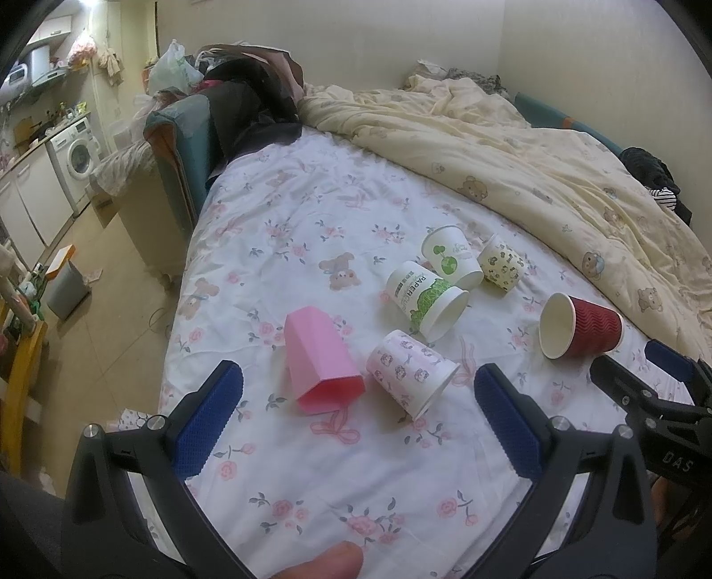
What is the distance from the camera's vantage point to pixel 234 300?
31.9 cm

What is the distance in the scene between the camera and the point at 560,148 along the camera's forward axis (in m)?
0.636

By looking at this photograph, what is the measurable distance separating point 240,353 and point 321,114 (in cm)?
81.2

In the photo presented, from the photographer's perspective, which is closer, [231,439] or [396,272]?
[231,439]

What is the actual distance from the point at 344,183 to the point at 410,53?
4.261 ft

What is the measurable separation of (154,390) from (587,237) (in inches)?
47.89

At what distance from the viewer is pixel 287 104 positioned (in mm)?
907

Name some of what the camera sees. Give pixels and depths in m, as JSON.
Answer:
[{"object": "green-sprout cup", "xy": [452, 256], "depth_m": 0.348}, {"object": "pink plastic cup", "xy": [318, 358], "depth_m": 0.228}, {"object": "floral bed sheet", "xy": [285, 232], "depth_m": 0.422}, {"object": "cream bear-print duvet", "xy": [511, 147], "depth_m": 0.682}, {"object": "yellow-print cup", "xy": [503, 264], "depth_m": 0.351}, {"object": "pink-print paper cup", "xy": [411, 372], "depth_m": 0.227}]

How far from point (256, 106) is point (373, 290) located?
0.891 m

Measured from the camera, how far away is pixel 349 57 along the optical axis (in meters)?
1.114

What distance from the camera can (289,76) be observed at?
90.7cm

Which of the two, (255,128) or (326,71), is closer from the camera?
(255,128)

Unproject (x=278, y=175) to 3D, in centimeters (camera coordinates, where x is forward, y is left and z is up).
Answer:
(53.4, 16.8, 23.4)

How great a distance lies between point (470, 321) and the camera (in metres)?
0.336

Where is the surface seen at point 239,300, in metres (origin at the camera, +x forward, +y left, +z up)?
(0.320, 0.148, -0.018)

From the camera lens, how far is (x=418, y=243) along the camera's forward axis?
440 millimetres

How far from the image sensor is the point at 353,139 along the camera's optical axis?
2.364 ft
